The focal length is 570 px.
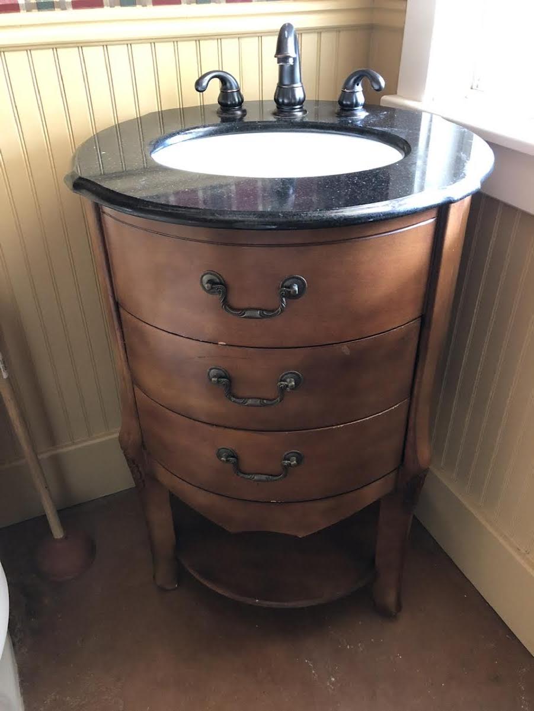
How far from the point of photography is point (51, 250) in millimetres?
1129

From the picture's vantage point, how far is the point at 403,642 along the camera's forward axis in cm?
110

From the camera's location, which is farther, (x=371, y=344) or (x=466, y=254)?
(x=466, y=254)

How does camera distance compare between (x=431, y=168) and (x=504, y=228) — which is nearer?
(x=431, y=168)

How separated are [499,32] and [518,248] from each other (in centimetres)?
41

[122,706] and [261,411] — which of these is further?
[122,706]

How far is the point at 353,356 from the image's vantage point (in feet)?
2.41

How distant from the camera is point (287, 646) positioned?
43.4 inches

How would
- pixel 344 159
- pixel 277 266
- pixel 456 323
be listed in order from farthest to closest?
pixel 456 323
pixel 344 159
pixel 277 266

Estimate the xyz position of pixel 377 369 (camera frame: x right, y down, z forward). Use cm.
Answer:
(15, 2, 77)

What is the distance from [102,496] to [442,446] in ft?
2.74

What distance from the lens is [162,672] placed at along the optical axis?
107 cm

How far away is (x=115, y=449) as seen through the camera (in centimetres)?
140

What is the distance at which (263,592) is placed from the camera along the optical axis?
1088mm

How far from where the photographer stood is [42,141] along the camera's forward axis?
1.03 m

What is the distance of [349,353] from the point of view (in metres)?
0.73

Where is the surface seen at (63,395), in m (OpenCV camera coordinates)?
(-0.46, 0.09, 1.29)

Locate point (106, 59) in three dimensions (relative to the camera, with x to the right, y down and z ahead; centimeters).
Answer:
(-28, -52, 100)

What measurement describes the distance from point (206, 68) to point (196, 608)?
3.50 ft

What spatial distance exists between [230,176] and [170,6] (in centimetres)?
50

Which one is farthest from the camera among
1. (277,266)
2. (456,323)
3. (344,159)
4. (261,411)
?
(456,323)

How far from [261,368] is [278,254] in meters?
0.16

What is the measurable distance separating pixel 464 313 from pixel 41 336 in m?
0.86
